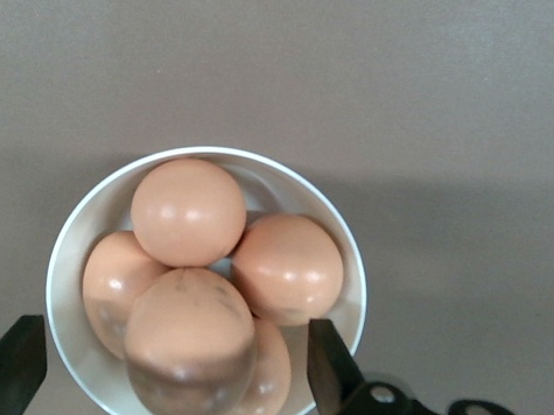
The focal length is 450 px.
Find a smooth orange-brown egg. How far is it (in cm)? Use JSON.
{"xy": [190, 345], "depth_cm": 13.2}
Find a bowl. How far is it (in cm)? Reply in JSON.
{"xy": [273, 188], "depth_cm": 19.5}
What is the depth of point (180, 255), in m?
0.16
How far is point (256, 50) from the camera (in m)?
0.19
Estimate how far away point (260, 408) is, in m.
0.16
